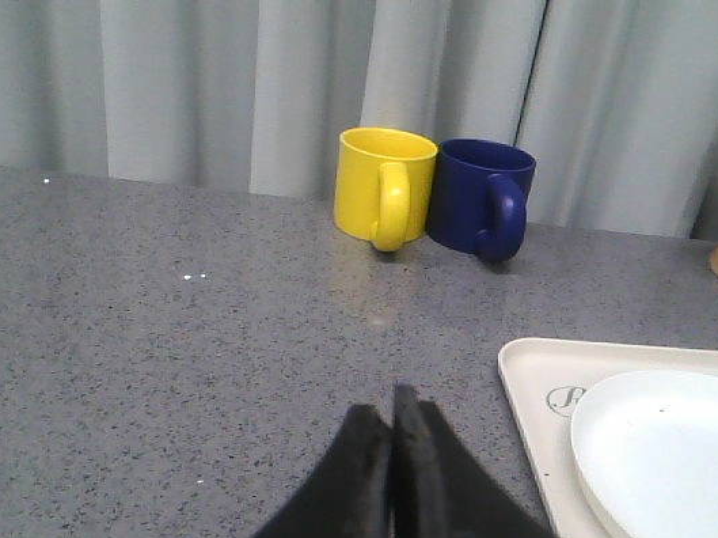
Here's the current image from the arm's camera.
If the goal is to get the dark blue mug located at (483, 177) nearer the photo's vertical midline, should I tap its left or right side? Answer: Right
The dark blue mug located at (483, 177) lands on which side, right or left, if the image is flipped side-to-side? Answer: Left
